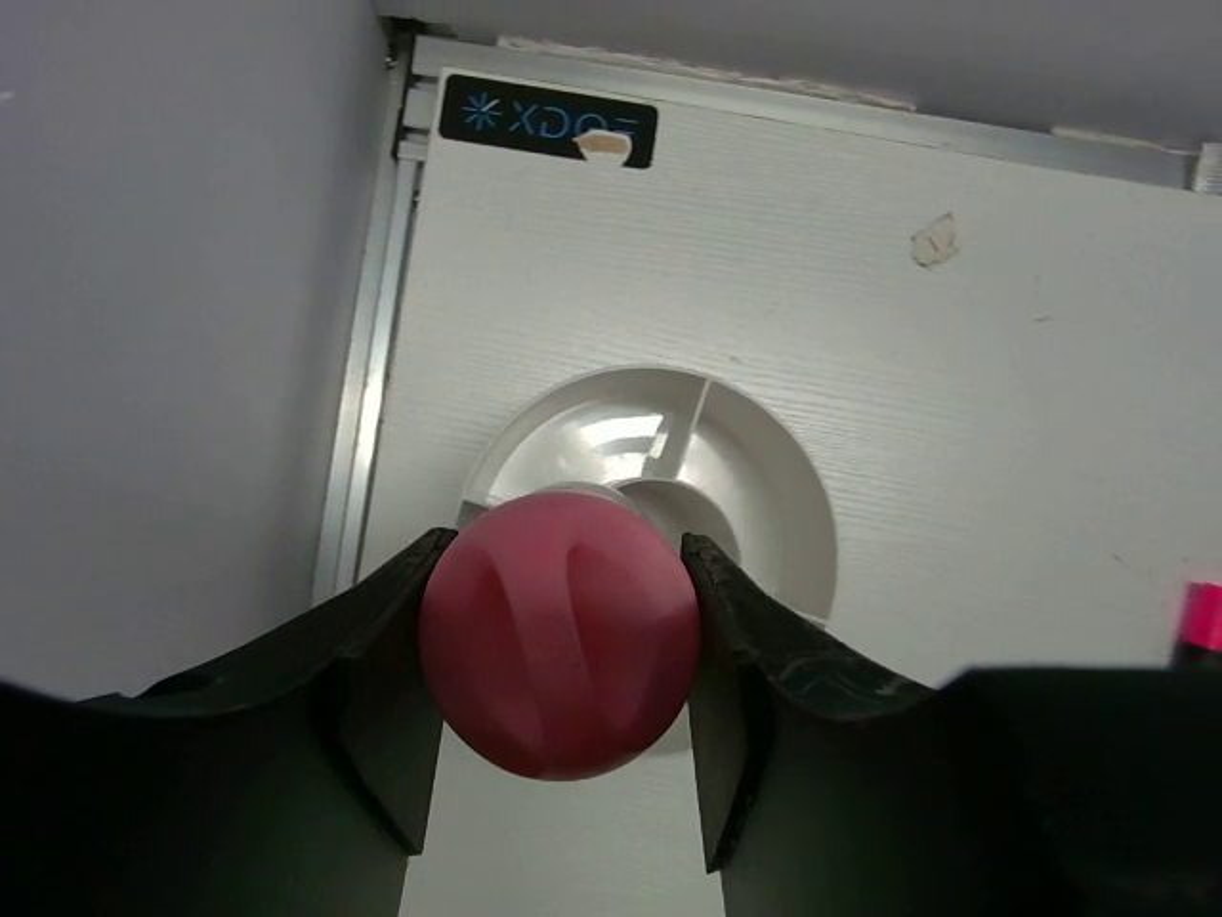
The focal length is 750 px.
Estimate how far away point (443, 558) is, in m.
0.12
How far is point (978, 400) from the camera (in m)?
0.39
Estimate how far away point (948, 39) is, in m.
0.36
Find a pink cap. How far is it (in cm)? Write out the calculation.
Pixel: (1203, 602)
Edge pixels: (1200, 583), (1200, 646)
Span in pixels = 646 − 583 = 63 px
True span ≈ 3.2 cm
Depth = focal length × true span ÷ span in pixels = 750 × 3.2 ÷ 63 = 38.1 cm
